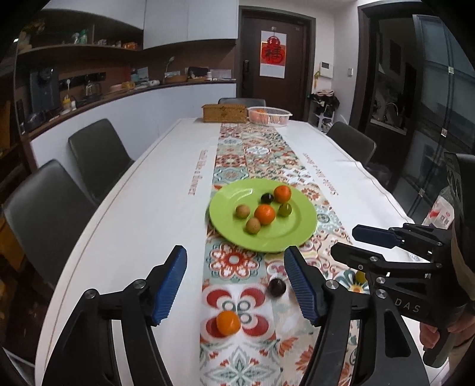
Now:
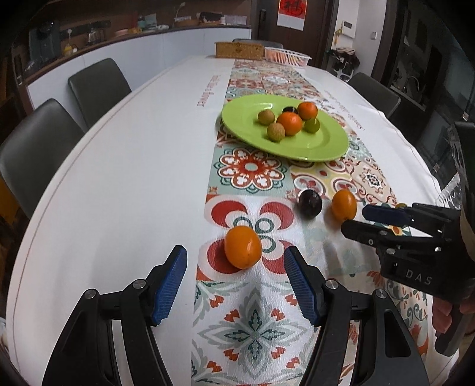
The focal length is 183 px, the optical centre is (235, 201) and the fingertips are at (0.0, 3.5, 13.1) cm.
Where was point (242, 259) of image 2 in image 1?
[228, 329]
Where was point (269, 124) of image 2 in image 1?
[247, 218]
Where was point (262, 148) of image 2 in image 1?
[241, 245]
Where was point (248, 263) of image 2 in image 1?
[233, 332]
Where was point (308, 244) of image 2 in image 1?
[276, 315]
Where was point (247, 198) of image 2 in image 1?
[231, 287]
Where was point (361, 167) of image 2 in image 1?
[328, 241]
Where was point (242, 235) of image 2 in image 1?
[227, 316]
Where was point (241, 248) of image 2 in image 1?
[226, 325]
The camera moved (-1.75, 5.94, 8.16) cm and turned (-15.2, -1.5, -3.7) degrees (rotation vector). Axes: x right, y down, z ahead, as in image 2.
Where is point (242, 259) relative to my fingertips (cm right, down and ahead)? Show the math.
Match in image 1: (228, 329)
Lens distortion: too large to triangulate
Depth ≈ 13.3 cm
Right of the camera = (x − centre x) × depth / focal length = (242 − 235) × 13.3 / 183 = 0.5 cm
Down from the camera = (y − centre y) × depth / focal length = (259 − 201) × 13.3 / 183 = 4.2 cm
From the fingertips = (right, down, depth) − fingertips = (0.5, 4.2, 13.3) − (0.0, 3.5, 13.1) = (0.5, 0.7, 0.2) cm
Would closing now pinch that exact spot? yes
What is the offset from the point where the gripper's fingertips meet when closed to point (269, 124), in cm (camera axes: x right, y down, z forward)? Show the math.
Match in image 1: (247, 218)
Lens distortion: too large to triangulate
Depth ≈ 27.1 cm
Right of the camera ≈ 5.4 cm
Down from the camera ≈ -12.4 cm
From the fingertips = (right, down, depth) − fingertips = (5.4, -12.4, 27.1) − (0.0, 3.5, 13.1) = (5.4, -15.9, 14.0) cm
Would closing now pinch that exact spot? no
